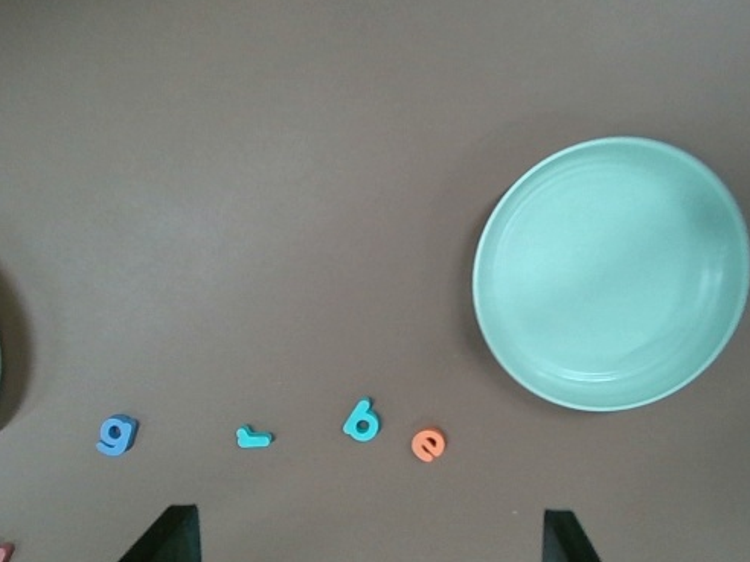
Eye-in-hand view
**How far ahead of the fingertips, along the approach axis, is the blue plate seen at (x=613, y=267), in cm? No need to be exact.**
28 centimetres

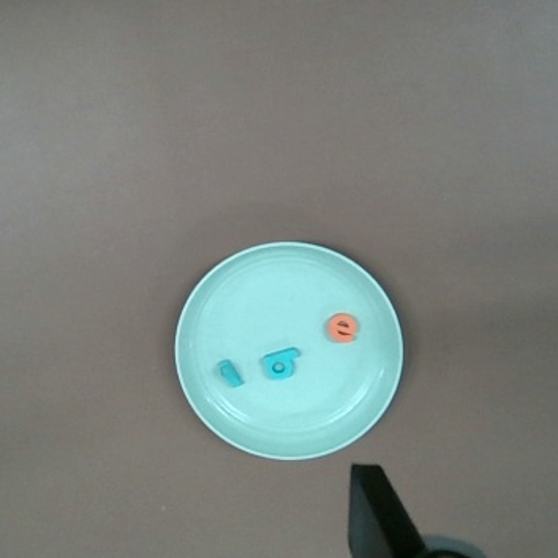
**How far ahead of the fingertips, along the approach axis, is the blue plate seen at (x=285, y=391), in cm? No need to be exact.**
39 centimetres

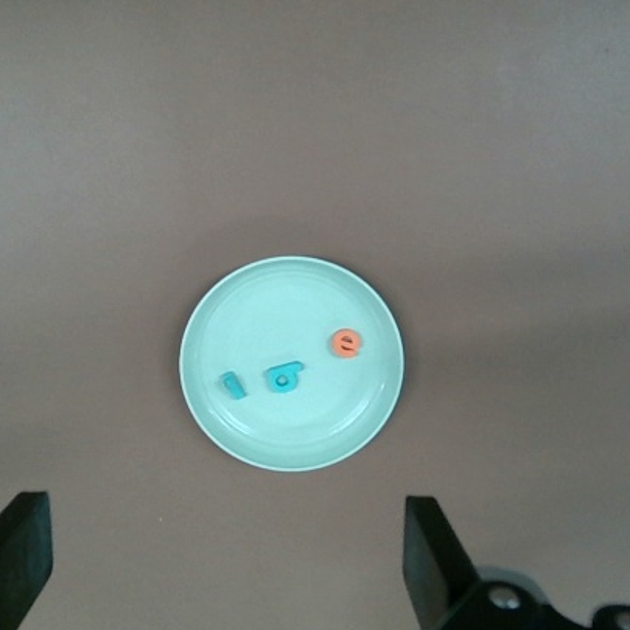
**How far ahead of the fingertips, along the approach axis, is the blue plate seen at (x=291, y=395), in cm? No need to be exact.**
39 centimetres

